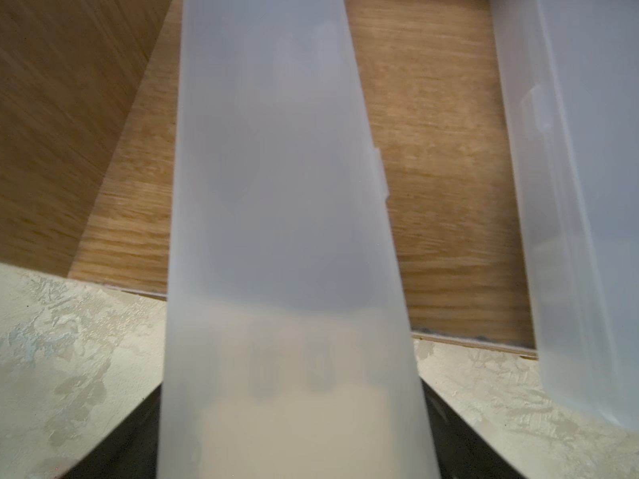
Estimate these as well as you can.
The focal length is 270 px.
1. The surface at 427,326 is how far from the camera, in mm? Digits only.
106
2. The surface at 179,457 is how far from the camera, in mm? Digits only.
61
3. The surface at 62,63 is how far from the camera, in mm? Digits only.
87
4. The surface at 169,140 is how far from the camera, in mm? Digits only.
119
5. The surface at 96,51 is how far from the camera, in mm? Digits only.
100
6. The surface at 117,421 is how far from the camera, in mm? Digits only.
230
